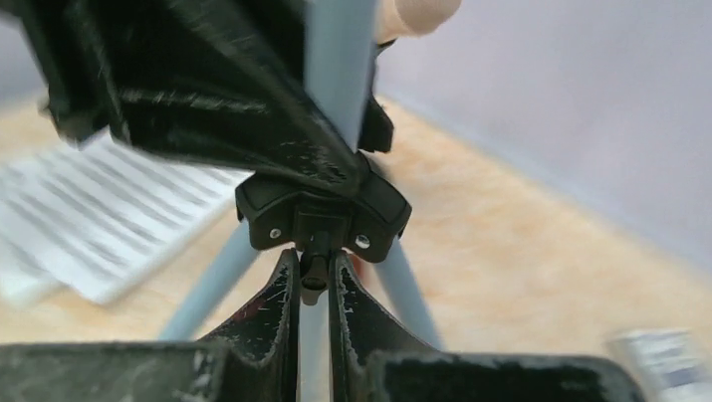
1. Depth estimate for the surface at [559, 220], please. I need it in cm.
54.5 cm
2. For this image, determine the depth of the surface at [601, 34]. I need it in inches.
18.9 in
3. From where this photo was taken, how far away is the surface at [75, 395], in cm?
3.0 cm
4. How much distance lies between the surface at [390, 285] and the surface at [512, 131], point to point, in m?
0.503 m
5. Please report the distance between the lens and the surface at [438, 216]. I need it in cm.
52.4 cm
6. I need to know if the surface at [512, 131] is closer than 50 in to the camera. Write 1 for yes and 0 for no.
1
